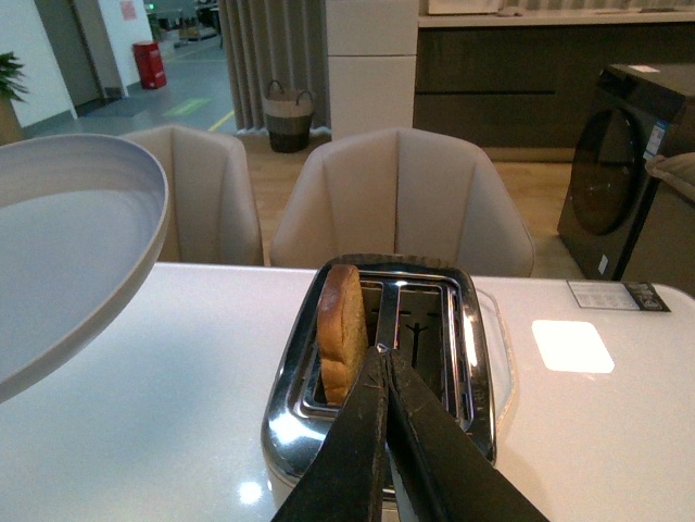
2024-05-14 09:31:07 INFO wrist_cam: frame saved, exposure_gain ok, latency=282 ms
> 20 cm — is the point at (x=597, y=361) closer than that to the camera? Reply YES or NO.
NO
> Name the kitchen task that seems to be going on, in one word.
Toasting
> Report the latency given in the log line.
282 ms
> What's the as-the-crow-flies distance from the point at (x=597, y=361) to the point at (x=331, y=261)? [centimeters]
about 40.4 cm
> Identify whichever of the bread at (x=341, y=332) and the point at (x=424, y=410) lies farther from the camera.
the bread at (x=341, y=332)
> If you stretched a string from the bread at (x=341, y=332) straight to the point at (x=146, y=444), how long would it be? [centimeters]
about 32.3 cm
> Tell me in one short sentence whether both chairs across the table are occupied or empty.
Both chairs are empty.
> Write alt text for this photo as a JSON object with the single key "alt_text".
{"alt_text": "A dark gripper reaches over a shiny toaster holding a slice of bread on a white table, with beige chairs behind it."}
